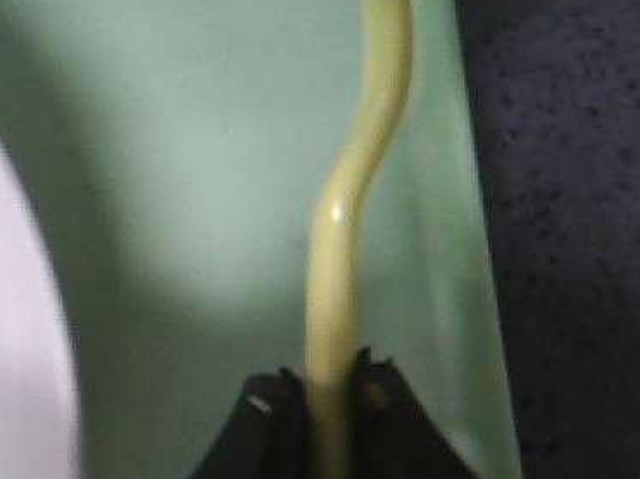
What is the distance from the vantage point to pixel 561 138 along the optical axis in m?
0.16

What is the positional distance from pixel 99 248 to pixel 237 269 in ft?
0.08

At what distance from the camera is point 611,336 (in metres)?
0.16

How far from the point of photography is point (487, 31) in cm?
16.0

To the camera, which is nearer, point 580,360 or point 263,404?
point 263,404

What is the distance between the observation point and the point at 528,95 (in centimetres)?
16.0

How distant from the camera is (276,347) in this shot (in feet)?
0.51

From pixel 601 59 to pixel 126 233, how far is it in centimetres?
9.4

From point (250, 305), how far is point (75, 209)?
3.6 centimetres

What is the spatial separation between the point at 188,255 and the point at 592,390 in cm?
7.8

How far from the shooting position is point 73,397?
125 mm

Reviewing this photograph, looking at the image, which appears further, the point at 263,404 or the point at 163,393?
the point at 163,393

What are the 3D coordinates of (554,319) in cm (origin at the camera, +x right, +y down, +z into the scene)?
(4.3, 1.5, 15.9)

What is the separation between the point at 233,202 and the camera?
15.4 centimetres

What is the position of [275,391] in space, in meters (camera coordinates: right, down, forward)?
(-0.006, 0.019, 0.106)

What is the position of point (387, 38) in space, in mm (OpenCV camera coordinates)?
(10, -31, 130)

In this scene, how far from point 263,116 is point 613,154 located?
0.217 ft

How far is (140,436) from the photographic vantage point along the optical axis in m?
0.15

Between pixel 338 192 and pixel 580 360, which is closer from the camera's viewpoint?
pixel 338 192

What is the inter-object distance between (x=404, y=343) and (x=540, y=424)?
30 millimetres

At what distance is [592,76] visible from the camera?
0.526ft
